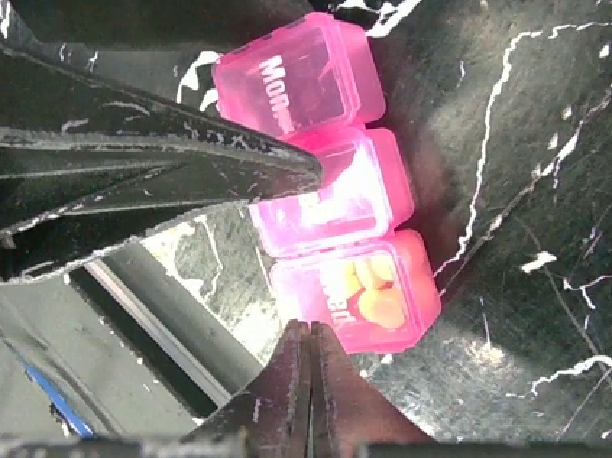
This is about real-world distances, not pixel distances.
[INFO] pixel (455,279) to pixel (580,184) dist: 41 mm
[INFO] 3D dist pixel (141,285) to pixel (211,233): 65 mm
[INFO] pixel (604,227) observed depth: 132 mm
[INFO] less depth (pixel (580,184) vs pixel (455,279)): pixel (580,184)
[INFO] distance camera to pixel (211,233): 197 mm
